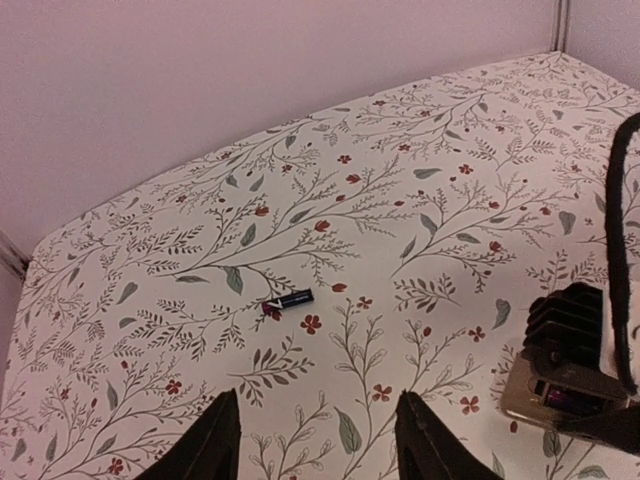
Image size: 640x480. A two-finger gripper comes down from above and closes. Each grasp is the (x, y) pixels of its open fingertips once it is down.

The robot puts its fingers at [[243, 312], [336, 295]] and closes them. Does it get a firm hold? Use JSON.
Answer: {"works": true}

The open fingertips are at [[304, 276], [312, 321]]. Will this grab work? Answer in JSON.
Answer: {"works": true}

